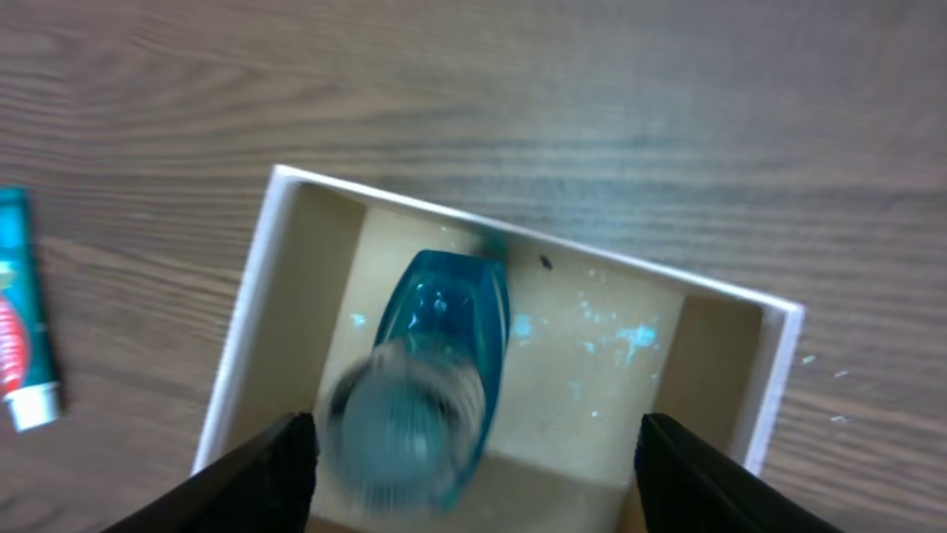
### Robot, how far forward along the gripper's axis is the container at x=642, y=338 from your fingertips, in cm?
14.8 centimetres more.

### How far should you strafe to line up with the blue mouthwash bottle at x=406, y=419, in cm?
Best guess: 1.8 centimetres to the left.

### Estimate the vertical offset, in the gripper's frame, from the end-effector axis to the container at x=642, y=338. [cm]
The gripper's vertical error to the container at x=642, y=338, expressed in its own frame, is 7.3 centimetres down.

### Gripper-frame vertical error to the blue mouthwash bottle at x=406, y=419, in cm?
For the arm to point straight at the blue mouthwash bottle at x=406, y=419, its up/down shift in the gripper's own frame is 2.5 centimetres down.

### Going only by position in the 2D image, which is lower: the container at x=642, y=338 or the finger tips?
The finger tips are lower in the 2D image.

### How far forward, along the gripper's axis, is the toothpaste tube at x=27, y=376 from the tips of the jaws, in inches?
5.9 inches.

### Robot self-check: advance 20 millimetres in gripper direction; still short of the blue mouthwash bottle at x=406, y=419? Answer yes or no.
Yes.

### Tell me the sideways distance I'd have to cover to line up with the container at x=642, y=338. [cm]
For the container at x=642, y=338: 9.3 centimetres to the right.

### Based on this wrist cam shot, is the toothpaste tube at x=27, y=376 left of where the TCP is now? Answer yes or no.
Yes.

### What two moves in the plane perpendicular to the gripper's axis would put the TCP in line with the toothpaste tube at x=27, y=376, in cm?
The in-plane displacement from the gripper axis to the toothpaste tube at x=27, y=376 amounts to 25.6 centimetres to the left and 10.2 centimetres down.

